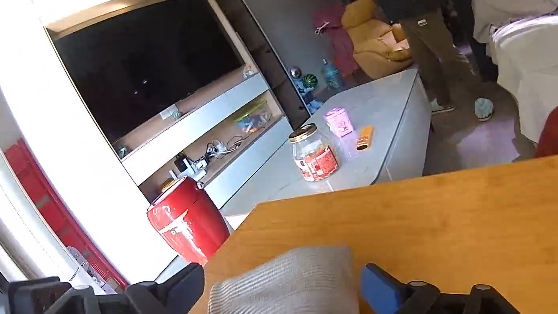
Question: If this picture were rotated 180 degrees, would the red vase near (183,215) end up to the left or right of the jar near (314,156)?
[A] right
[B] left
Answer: A

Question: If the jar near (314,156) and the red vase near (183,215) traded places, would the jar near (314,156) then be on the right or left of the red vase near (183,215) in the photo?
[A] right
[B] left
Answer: B

